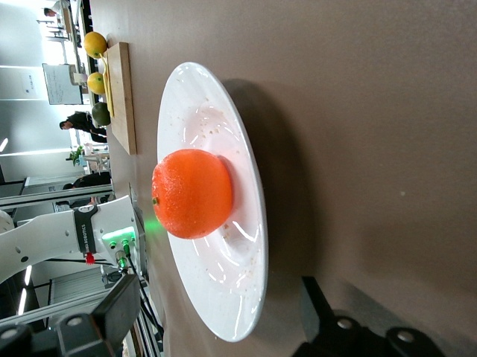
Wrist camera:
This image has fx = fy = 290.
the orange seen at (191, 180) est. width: 6.5 cm.
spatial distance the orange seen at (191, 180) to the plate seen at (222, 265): 9.1 cm.
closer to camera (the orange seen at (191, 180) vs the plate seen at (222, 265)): The orange.
